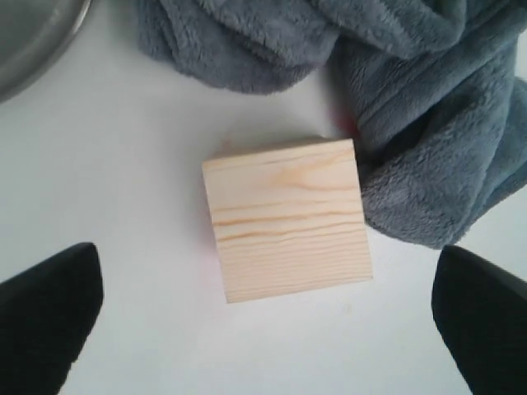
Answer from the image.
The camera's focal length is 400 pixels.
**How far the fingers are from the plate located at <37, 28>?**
about 24.9 cm

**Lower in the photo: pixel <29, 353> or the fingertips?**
pixel <29, 353>

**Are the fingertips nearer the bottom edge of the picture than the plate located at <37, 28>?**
yes

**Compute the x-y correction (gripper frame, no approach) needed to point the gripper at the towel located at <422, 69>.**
8.8 cm right and 5.3 cm up

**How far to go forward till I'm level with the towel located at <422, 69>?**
about 13.3 cm

